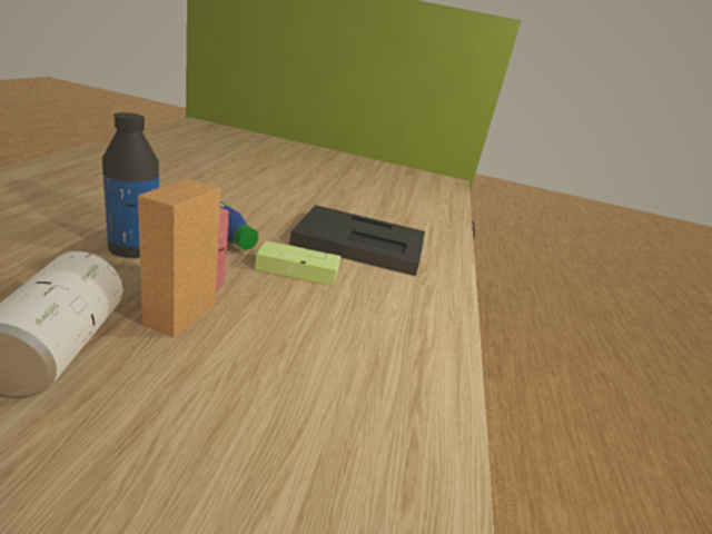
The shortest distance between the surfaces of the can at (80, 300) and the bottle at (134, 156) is 4.3 inches.
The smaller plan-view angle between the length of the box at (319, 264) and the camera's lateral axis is 6 degrees.
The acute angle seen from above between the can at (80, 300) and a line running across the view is 89 degrees.
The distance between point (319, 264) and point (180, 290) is 7.4 inches.
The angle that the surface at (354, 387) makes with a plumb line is 90 degrees.
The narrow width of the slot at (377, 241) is 1.6 inches.
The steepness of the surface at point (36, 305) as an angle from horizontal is 14 degrees.
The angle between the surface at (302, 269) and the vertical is 1 degree.
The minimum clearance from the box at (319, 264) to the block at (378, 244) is 1.7 inches.
